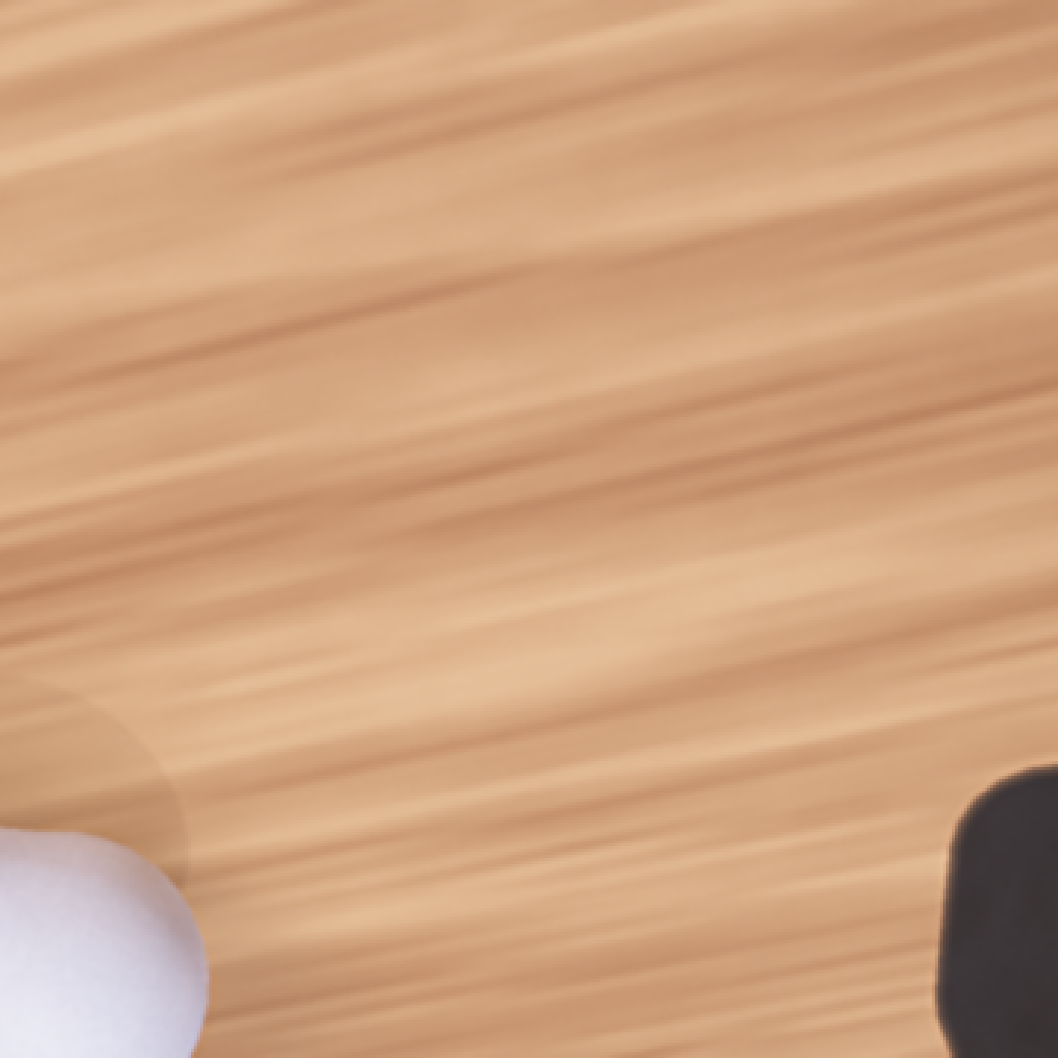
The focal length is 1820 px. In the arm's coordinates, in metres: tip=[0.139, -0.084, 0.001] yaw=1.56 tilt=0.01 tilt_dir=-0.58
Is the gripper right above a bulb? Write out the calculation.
Bulb: pixel (27, 936)
Spot straight below the gripper: (434, 426)
Gap right in the image ≈ -0.044 m
Gap up in the image ≈ -0.046 m
Image right, in the arm's axes = (cos(yaw), sin(yaw)) = (cos(1.56), sin(1.56)) = (0.011, 1.000)
Image up, in the arm's axes = (-sin(yaw), cos(yaw)) = (-1.000, 0.011)
Move = gap right × image right + gap up × image up = -0.044 × (0.011, 1.000) + (-0.046) × (-1.000, 0.011) = (0.046, -0.045) m
Goal = tip + move = (0.139, -0.084) + (0.046, -0.045) = (0.185, -0.129) m
Length of the move = √(0.046² + (-0.045)²) = 0.064 m
Lined up (within 0.02 m)? 0.064 ≥ 0.02, so no
